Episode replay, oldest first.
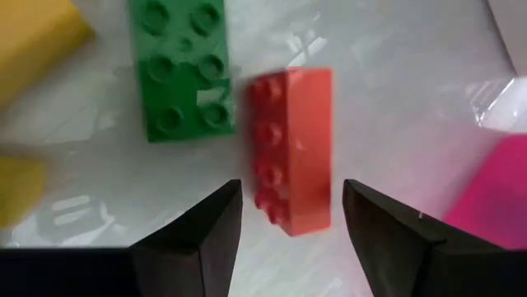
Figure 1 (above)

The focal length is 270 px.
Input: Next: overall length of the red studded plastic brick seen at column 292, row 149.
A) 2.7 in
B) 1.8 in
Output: A)
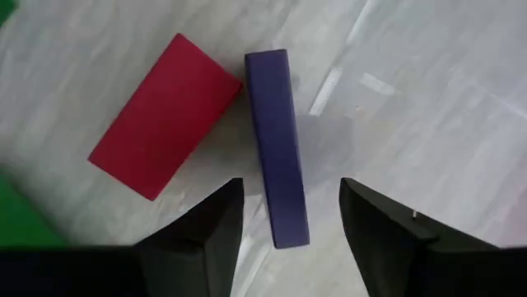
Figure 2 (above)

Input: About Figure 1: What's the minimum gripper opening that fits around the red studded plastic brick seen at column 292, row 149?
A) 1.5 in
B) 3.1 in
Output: A)
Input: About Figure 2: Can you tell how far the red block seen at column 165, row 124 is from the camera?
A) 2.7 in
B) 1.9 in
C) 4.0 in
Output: C)
